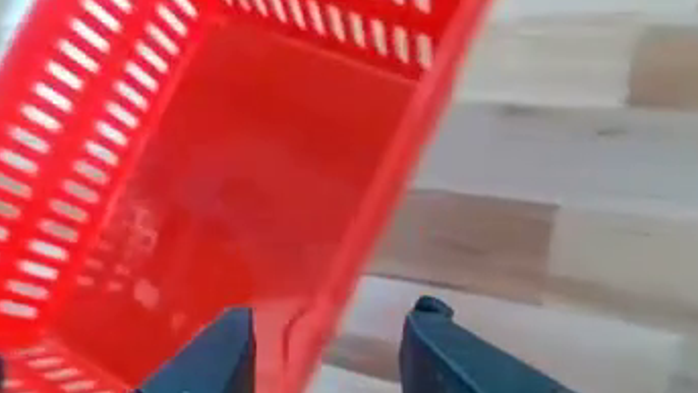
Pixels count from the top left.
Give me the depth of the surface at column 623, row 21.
Its depth is about 30.5 centimetres.
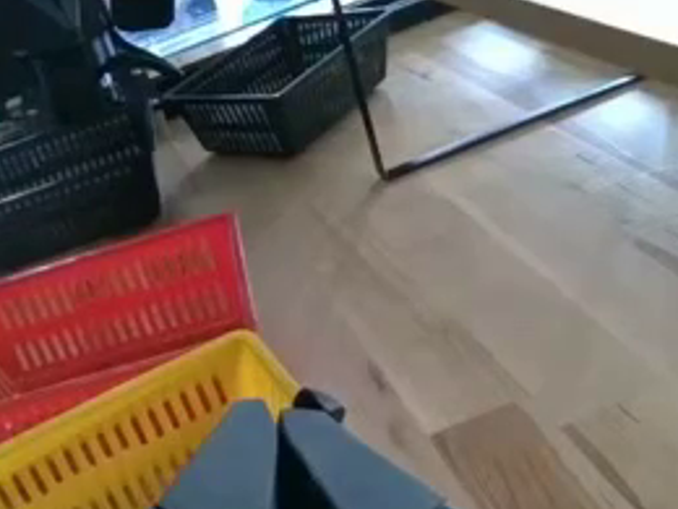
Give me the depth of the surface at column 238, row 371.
Its depth is about 32.7 centimetres.
